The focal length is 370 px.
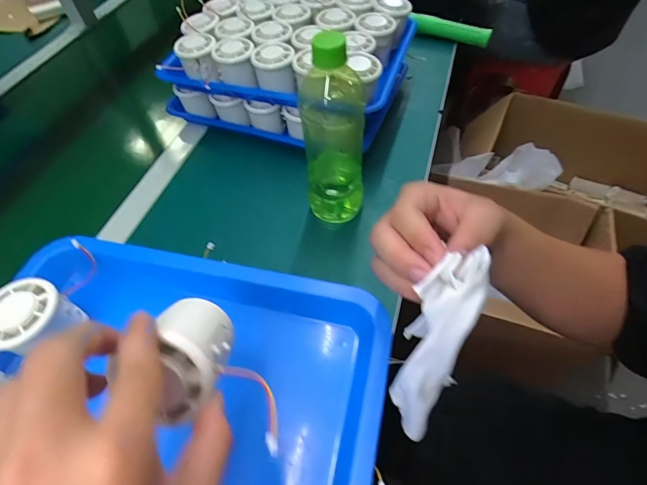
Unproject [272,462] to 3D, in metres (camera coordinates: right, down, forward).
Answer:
(-0.040, 0.171, 0.291)

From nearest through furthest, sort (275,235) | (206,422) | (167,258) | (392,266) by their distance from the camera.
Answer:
(206,422) < (392,266) < (167,258) < (275,235)

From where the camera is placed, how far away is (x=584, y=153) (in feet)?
3.69

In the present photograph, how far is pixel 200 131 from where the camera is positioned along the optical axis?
582mm

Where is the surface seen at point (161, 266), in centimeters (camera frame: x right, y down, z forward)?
(-14.6, 2.1, 33.5)

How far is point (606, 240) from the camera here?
2.795 feet

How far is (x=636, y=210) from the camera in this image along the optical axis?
3.847 ft

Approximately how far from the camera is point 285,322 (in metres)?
0.33

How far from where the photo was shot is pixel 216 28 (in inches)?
20.70

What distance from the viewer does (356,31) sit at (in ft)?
1.63

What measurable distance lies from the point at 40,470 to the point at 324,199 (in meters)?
0.36

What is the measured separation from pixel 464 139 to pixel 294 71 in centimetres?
96.3

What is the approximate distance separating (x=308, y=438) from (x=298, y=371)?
2.02 inches

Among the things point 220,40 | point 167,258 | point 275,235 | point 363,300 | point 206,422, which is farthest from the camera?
point 275,235

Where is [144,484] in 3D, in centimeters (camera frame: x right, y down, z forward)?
(-6.1, 8.2, 12.7)

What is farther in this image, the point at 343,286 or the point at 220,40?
the point at 220,40

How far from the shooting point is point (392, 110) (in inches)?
22.48

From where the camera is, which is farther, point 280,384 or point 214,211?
point 214,211

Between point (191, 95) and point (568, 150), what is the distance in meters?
1.11

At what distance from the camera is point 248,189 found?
61.0cm

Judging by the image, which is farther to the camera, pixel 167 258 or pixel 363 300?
pixel 167 258

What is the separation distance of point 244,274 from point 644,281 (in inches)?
13.88

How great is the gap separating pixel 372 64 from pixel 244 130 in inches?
8.18
